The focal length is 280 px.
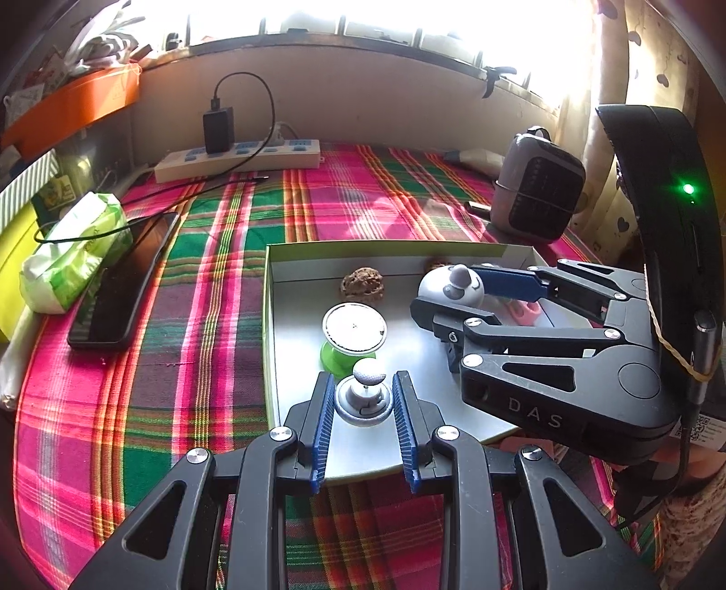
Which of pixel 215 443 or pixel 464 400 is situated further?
pixel 215 443

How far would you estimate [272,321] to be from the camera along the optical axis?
169mm

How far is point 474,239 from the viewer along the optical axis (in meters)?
0.29

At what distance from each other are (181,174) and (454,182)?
1.396 feet

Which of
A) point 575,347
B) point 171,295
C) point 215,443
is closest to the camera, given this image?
point 575,347

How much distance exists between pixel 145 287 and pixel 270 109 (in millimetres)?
393

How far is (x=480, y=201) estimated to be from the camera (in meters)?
0.37

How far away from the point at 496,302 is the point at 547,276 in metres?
0.08

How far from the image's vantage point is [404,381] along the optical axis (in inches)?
4.29

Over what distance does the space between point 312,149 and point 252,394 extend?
344mm

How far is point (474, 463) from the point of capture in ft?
0.21

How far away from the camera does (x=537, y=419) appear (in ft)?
0.23

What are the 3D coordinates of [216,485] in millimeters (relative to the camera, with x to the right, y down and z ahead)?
(-42, 51, 61)

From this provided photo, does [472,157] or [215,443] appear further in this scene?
[472,157]

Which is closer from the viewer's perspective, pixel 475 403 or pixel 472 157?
pixel 475 403

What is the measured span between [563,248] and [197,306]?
1.513ft

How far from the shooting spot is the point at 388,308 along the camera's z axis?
0.20m

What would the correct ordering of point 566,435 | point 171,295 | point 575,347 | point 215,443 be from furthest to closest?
point 171,295, point 215,443, point 575,347, point 566,435

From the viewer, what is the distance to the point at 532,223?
28.7 cm

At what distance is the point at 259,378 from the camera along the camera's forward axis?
0.15 meters

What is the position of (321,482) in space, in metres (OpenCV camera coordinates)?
(-0.012, 0.052, 0.072)

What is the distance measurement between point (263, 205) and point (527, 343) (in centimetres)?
27.6

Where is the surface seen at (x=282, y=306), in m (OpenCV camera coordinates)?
(-0.055, -0.002, 0.187)
